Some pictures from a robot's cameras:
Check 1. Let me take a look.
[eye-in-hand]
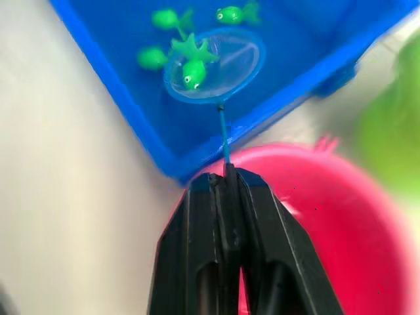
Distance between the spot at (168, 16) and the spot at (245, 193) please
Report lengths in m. 0.221
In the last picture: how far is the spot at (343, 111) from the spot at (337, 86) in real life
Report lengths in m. 0.023
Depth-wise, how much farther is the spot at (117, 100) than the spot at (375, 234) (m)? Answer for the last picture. 0.030
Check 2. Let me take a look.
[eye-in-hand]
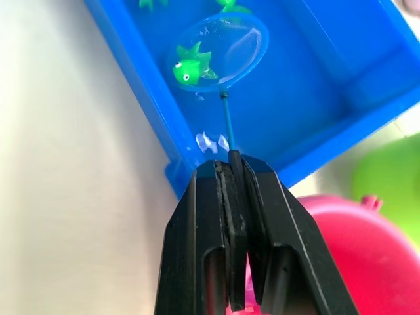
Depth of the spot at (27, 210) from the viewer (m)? 0.154
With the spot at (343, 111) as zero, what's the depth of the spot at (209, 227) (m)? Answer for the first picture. -0.160
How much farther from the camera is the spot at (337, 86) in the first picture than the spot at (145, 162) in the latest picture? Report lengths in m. 0.044
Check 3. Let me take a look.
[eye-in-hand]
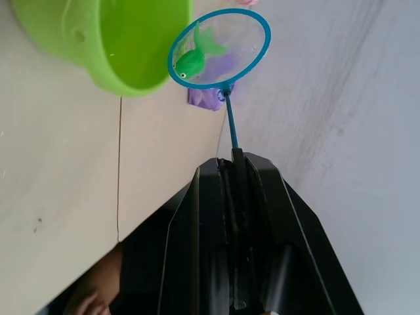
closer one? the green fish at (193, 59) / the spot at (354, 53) green fish at (193, 59)
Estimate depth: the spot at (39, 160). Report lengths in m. 0.222
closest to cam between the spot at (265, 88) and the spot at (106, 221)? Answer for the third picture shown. spot at (106, 221)
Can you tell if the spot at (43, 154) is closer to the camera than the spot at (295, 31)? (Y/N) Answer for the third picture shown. Y
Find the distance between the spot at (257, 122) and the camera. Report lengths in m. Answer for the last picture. 0.771
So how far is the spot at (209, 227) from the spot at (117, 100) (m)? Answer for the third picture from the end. 0.122
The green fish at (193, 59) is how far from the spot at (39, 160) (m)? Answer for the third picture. 0.160
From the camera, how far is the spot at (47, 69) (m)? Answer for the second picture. 0.176
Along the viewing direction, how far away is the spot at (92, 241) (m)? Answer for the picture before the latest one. 0.161
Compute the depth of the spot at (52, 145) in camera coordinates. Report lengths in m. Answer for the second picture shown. 0.166
